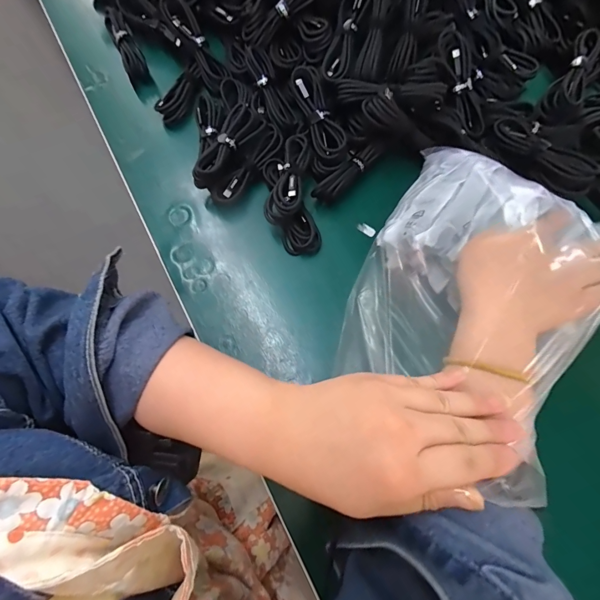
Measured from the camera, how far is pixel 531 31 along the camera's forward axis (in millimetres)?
436

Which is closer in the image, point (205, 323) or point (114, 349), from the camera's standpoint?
point (114, 349)

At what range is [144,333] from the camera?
23.0 centimetres

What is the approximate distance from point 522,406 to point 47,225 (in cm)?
203.1

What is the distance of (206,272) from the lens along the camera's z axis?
0.371 meters

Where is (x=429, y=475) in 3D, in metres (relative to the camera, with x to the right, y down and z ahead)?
(0.060, 0.082, 0.160)

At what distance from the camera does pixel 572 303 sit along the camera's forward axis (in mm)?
260

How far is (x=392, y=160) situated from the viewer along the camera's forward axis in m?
0.394

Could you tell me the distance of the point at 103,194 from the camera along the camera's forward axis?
1677mm

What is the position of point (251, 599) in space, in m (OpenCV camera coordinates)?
(-0.040, 0.248, 0.285)

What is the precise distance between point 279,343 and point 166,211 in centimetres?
20.1

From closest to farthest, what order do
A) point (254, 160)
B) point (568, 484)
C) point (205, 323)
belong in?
point (205, 323) → point (254, 160) → point (568, 484)

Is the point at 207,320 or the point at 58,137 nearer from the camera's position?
the point at 207,320

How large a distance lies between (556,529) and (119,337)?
598 millimetres

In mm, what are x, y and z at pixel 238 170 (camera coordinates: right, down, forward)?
(-68, -143, 381)

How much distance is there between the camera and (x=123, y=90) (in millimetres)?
448

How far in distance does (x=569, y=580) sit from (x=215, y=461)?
0.449 meters

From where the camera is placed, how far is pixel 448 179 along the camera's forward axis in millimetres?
328

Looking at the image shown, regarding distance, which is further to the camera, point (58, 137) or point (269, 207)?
point (58, 137)

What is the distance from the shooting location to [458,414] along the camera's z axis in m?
0.192

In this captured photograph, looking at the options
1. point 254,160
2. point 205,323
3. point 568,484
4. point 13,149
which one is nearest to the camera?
point 205,323

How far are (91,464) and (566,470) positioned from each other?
623mm

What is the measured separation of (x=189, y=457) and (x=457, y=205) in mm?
303
